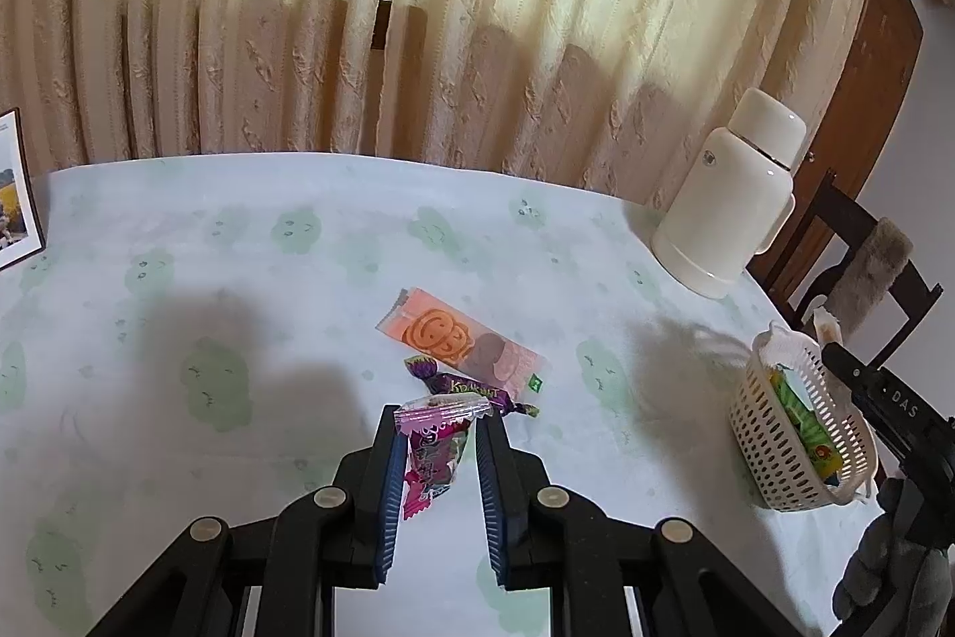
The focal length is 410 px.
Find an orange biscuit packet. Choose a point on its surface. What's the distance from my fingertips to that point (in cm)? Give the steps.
Where the fingertips would meet: at (442, 421), depth ~ 13.1 cm
Orange biscuit packet: at (420, 321), depth ~ 28.7 cm
Forward = object depth - fingertip depth = 28.7 - 13.1 = 15.6 cm
Right of the fingertips ~ -1.5 cm
Down from the fingertips ~ -2.9 cm
Straight-line distance = sqrt(forward**2 + right**2 + down**2) = sqrt(15.6**2 + (-1.5)**2 + (-2.9)**2) = 15.9 cm
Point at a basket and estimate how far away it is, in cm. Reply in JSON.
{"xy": [771, 446], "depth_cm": 22.0}
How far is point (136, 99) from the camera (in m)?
0.585
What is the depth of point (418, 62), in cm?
72.2
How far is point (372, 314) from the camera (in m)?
0.292
